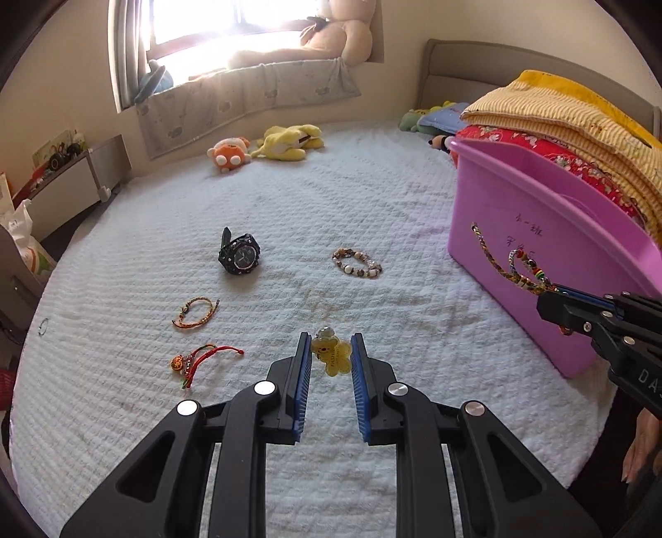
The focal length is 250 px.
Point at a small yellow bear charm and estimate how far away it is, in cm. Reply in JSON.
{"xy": [334, 351], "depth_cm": 11.6}
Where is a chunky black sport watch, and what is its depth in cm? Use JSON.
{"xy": [240, 256], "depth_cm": 37.3}
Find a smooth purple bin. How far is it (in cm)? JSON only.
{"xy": [522, 200], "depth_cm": 21.5}
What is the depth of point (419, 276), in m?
0.362
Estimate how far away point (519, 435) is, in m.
0.175
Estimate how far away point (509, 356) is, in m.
0.248
